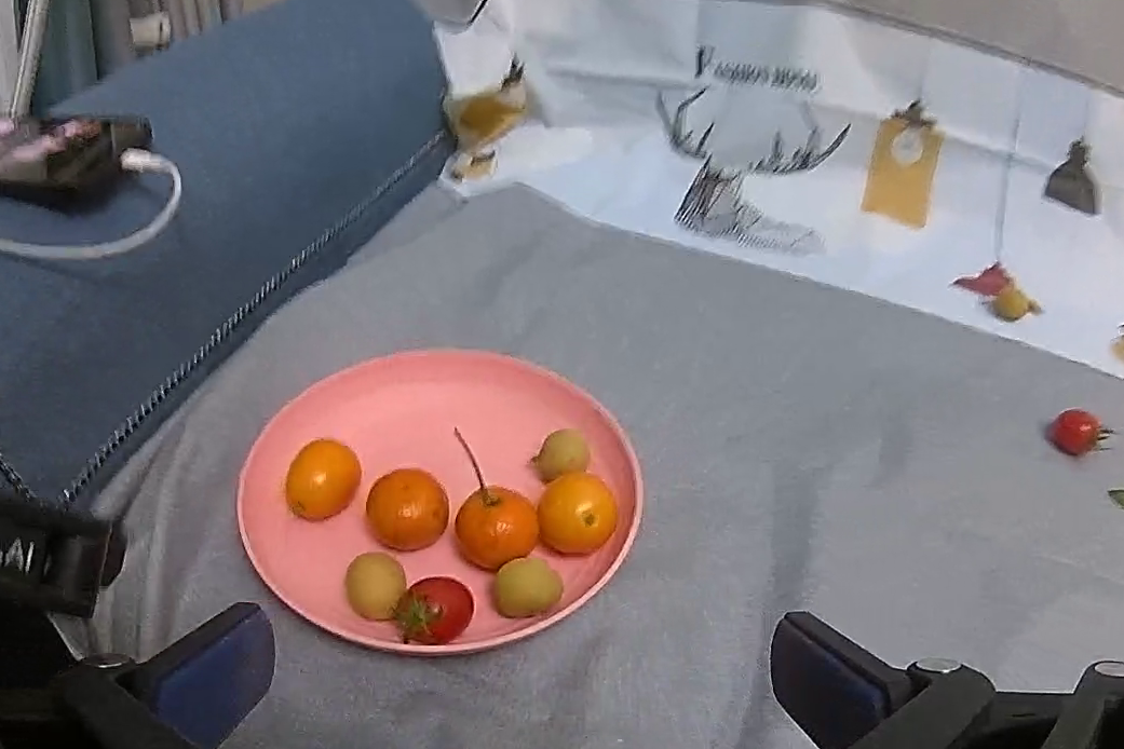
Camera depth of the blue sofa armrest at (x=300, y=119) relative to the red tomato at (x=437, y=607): farther.
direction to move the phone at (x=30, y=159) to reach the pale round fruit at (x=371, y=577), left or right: right
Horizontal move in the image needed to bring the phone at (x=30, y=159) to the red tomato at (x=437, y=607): right.
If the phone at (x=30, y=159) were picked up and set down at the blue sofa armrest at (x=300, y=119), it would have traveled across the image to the right.
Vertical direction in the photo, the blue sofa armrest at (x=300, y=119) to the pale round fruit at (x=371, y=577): down.
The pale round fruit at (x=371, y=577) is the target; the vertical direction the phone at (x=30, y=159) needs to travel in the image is down.
